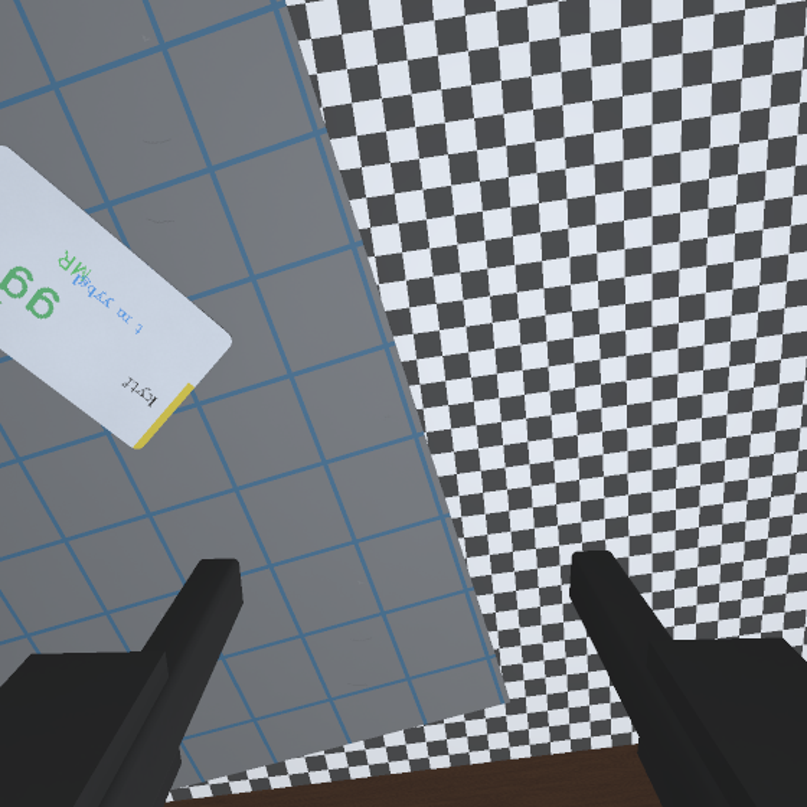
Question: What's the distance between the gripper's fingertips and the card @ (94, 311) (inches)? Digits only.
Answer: 5.4

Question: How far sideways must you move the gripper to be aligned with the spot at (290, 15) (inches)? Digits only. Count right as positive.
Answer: -1.2

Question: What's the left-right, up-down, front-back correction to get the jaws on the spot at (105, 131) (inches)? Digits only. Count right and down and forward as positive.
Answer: -3.4, -3.7, 3.4

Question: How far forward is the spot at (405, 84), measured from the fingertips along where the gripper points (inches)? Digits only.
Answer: 3.4

